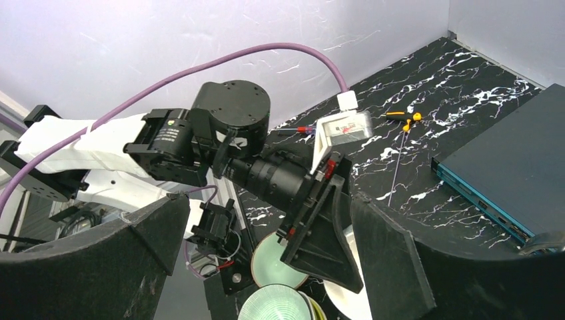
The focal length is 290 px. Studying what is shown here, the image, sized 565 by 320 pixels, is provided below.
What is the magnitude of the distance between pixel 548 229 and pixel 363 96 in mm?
487

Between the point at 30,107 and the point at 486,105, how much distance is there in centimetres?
96.6

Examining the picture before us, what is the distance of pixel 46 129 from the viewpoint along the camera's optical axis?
14.42 inches

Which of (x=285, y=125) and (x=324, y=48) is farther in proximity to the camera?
(x=285, y=125)

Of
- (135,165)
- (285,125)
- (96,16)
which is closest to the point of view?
(135,165)

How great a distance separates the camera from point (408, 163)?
62.1 cm

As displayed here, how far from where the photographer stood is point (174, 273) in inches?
25.90

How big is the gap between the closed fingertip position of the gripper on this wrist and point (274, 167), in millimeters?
155

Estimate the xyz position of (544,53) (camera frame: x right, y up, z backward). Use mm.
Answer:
(552, 231, -605)

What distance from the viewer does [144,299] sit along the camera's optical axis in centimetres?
10.1

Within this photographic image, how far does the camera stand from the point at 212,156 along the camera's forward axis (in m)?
0.31

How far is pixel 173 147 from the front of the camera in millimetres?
301

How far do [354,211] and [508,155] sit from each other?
526 millimetres

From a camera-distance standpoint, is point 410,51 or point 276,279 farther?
point 410,51

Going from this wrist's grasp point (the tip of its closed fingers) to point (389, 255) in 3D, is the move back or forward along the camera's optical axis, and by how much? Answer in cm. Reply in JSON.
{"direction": "back", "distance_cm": 5.2}

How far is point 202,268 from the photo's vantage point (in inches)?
25.27

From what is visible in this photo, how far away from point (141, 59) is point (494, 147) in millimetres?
710

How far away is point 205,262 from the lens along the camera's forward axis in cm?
65.1

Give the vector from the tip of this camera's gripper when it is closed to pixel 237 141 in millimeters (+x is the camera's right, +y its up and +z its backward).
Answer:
(-33, 37, -114)

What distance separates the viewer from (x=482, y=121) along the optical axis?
617mm

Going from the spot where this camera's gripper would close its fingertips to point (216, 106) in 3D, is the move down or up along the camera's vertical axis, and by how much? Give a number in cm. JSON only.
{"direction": "up", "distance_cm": 6.7}

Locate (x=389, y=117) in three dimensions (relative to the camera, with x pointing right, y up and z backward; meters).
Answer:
(0.260, 0.112, -0.703)

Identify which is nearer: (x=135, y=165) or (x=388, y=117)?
(x=135, y=165)

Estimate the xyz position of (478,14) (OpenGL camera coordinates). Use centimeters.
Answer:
(48.0, 36.4, -70.0)

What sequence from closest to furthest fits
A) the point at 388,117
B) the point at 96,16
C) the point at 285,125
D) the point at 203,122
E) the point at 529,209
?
1. the point at 203,122
2. the point at 529,209
3. the point at 96,16
4. the point at 388,117
5. the point at 285,125

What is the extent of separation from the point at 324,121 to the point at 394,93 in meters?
0.57

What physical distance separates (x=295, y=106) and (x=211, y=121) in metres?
0.58
